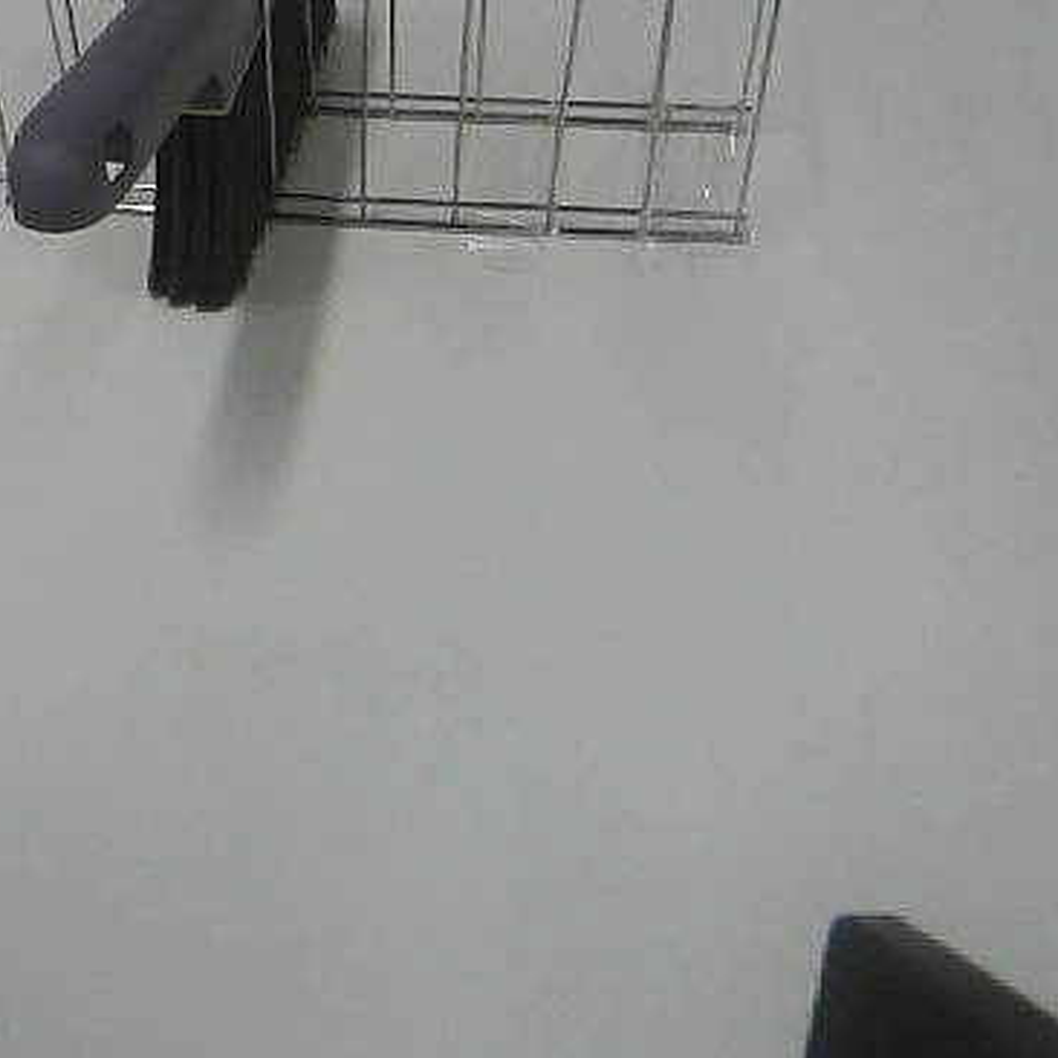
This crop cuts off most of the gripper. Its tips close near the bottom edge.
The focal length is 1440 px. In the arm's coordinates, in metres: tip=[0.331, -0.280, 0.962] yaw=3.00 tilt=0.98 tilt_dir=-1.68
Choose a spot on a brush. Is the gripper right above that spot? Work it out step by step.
Brush: at (137, 105)
Spot straight below the gripper: below the image
Error right in the image: about -0.052 m
Error up in the image: about 0.313 m
Image right, in the arm's axes = (cos(yaw), sin(yaw)) = (cos(3.00), sin(3.00)) = (-0.990, 0.141)
Image up, in the arm's axes = (-sin(yaw), cos(yaw)) = (-0.141, -0.990)
Move = error right * image right + error up * image up = -0.052 * (-0.990, 0.141) + 0.313 * (-0.141, -0.990) = (0.007, -0.317) m
Goal = tip + move = (0.331, -0.280) + (0.007, -0.317) = (0.338, -0.597) m
Length of the move = sqrt(0.007^2 + (-0.317)^2) = 0.317 m
Lined up (within 0.02 m)? 0.317 >= 0.02, so no
